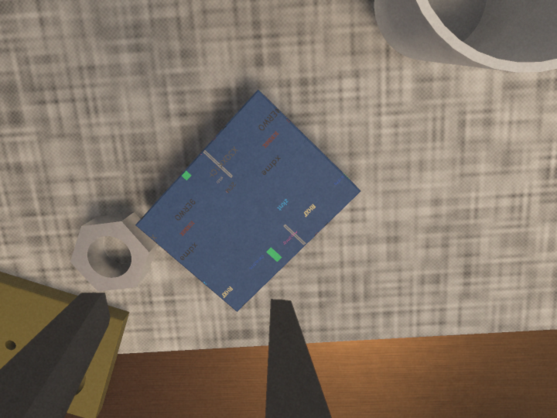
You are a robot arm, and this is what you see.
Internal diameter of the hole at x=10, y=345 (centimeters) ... 0.7 centimetres
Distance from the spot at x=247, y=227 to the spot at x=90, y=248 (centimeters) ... 9.0 centimetres
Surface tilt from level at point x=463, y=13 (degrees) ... 0 degrees
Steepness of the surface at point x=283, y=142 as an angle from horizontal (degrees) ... 0 degrees
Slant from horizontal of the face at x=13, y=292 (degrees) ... 1 degree
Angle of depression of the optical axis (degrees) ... 76 degrees
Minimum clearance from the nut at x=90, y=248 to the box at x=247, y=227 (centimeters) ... 0.7 centimetres
